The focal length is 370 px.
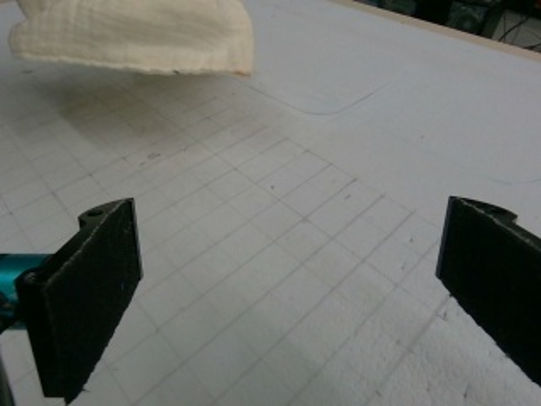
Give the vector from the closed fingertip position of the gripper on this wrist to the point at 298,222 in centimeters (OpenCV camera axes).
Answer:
(1.3, 0.4, 9.0)

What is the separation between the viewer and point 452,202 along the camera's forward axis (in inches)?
3.82

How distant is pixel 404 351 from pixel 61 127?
262mm

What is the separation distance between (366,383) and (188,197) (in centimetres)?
13.2

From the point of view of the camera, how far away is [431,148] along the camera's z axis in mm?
255

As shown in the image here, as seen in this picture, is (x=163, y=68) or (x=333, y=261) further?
(x=163, y=68)

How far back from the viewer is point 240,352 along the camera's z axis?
150 mm

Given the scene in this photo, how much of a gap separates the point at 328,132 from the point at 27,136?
0.215 meters

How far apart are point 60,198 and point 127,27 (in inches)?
4.24

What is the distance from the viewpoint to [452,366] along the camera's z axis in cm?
15.0

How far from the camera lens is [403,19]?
1.421ft

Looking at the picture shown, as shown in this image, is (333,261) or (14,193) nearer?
(333,261)

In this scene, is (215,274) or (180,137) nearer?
(215,274)

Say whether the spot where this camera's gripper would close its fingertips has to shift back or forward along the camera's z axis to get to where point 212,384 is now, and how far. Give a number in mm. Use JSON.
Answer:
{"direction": "forward", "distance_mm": 28}

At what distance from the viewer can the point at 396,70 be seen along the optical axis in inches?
13.29

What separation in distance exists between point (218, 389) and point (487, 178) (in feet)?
0.657

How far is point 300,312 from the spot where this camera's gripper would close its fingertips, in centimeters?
6.7

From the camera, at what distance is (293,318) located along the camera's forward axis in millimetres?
162

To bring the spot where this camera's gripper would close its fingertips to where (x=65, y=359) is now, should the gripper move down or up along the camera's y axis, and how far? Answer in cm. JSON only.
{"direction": "down", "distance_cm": 2.1}

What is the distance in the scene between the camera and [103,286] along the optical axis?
0.260ft

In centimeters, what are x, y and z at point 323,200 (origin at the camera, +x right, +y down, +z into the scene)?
(3.1, -0.1, 21.6)

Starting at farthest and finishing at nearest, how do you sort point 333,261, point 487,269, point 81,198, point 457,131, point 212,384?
point 457,131 → point 81,198 → point 333,261 → point 212,384 → point 487,269

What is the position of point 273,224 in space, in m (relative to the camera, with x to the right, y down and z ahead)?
(0.001, 0.011, 0.201)

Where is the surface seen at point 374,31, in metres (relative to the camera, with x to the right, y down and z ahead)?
(0.112, -0.186, 0.403)

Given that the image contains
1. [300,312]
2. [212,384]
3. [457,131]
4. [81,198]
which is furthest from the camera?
[457,131]

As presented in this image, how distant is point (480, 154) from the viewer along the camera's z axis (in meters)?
0.251

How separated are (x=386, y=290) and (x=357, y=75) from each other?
21.9 cm
